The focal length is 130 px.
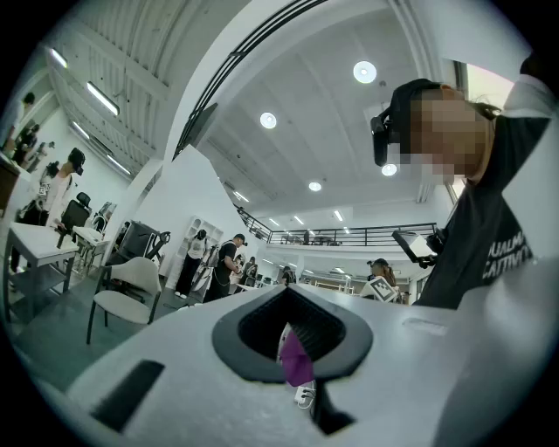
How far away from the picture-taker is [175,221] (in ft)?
7.957

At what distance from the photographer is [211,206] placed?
311.6cm

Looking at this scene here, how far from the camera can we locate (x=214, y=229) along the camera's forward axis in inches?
124.17

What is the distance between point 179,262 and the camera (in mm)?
2343

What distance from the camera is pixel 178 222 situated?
2.484 metres

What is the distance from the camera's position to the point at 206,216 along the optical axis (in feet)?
9.878

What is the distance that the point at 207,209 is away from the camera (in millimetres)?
3025

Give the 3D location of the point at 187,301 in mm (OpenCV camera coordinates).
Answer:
(-1848, 1461, 1990)

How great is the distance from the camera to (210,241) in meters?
3.069

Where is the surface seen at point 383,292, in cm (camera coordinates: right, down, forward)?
(21.0, 14.2, 22.0)

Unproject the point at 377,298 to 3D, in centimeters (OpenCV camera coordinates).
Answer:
(18.9, 14.5, 21.0)

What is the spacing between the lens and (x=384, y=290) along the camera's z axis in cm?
22.6
